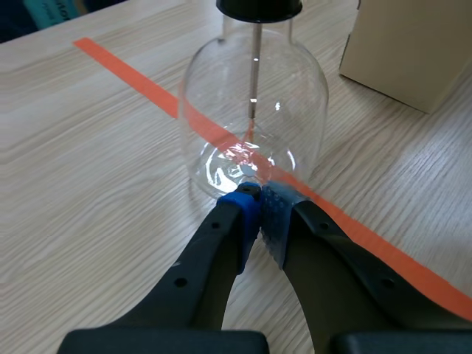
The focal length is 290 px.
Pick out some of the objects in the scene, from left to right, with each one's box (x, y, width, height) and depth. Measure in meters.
orange tape strip: [74, 38, 398, 283]; 0.167 m
clear glass bottle: [179, 16, 149, 182]; 0.147 m
cardboard box: [339, 0, 133, 113]; 0.238 m

